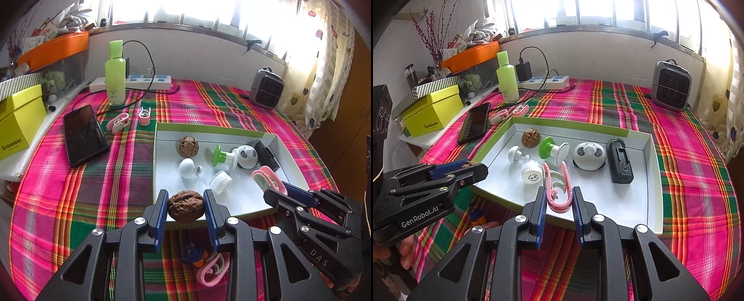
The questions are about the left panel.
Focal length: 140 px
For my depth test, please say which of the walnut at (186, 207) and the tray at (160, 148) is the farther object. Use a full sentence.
Between the walnut at (186, 207) and the tray at (160, 148), the one lying at greater depth is the tray.

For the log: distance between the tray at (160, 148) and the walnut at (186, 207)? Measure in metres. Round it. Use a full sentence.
The segment joining the tray at (160, 148) and the walnut at (186, 207) has a length of 0.13 m.

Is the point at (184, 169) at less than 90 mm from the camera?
No

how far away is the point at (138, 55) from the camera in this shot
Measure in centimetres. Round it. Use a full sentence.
In this image, the depth of the point at (138, 55) is roughly 43 cm.

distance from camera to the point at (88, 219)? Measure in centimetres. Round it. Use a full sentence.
The distance from the camera to the point at (88, 219) is 13 cm.

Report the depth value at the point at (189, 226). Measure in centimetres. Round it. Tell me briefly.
The point at (189, 226) sits 13 cm from the camera.

